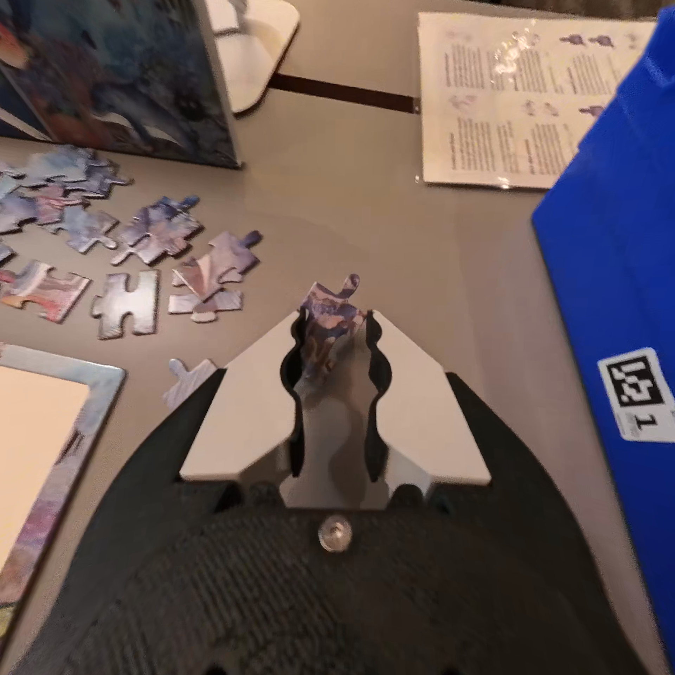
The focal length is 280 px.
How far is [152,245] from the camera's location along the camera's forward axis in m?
0.20

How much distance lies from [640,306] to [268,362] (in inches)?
6.56

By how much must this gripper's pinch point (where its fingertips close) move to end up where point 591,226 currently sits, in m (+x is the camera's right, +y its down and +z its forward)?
(0.137, -0.046, 0.000)

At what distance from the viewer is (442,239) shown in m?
0.20

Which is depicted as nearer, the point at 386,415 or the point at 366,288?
the point at 386,415

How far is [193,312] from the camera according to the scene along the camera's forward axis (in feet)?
0.60

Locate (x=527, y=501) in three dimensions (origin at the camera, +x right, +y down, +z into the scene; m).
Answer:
(0.039, 0.034, 0.058)

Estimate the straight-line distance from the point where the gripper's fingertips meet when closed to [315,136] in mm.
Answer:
172

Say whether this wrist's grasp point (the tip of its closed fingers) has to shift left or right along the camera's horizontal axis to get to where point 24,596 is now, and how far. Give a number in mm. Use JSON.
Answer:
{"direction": "left", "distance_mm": 150}

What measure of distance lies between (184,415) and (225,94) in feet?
0.70

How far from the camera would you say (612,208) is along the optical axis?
0.14 meters

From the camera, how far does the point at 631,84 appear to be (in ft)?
0.41

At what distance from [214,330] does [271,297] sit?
4.2cm

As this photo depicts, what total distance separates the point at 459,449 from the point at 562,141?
28.6cm

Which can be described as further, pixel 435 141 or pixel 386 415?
pixel 435 141

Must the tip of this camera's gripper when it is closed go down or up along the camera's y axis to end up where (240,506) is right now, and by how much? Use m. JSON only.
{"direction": "down", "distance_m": 0.054}

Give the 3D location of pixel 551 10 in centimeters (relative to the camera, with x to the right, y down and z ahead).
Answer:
(109.6, -167.5, 145.0)

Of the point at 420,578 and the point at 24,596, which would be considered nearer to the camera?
the point at 420,578

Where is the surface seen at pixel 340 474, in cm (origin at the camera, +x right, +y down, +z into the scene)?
(0.2, 7.4, 15.3)

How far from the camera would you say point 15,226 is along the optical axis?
0.20 m

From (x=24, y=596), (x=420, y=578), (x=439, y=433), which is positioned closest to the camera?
(x=420, y=578)

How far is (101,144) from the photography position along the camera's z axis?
0.22m

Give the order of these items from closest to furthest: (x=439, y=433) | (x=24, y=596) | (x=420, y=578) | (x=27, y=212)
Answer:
(x=420, y=578) < (x=439, y=433) < (x=24, y=596) < (x=27, y=212)

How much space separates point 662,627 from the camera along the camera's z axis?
0.422 feet

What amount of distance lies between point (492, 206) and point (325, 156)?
134 millimetres

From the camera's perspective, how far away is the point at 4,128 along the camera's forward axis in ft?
0.74

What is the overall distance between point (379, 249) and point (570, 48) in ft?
0.95
